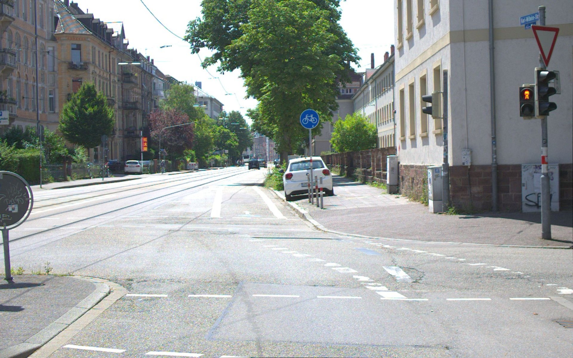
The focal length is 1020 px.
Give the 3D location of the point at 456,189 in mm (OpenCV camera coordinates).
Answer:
(3928, 327, 23343)

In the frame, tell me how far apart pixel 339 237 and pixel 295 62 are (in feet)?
106

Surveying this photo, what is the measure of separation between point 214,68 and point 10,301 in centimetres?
5591

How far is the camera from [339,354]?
26.8 ft

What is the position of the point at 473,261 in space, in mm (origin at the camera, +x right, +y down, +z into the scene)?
(2764, 1252, 14999)

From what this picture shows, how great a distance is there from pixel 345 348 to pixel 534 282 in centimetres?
486

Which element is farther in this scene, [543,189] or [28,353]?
[543,189]

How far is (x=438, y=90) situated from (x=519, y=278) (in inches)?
566

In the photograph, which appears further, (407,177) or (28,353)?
(407,177)

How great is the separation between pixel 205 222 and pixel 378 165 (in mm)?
26115

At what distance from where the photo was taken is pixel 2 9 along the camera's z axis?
253 ft

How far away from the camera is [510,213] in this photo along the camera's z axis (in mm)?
22581

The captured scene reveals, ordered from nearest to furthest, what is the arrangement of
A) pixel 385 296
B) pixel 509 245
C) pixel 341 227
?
1. pixel 385 296
2. pixel 509 245
3. pixel 341 227

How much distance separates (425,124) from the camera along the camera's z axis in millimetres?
29680

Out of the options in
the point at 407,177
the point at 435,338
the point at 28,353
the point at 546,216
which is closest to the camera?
the point at 28,353

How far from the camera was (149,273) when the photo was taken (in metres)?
13.2

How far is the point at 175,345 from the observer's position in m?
8.47

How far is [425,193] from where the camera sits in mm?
29131

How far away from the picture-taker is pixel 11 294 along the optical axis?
10.9 m

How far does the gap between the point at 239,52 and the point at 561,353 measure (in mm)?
58062

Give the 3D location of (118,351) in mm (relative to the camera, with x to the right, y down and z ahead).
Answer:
(-1344, 1419, 8281)

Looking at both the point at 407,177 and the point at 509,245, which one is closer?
the point at 509,245

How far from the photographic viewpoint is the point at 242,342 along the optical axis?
8585 millimetres
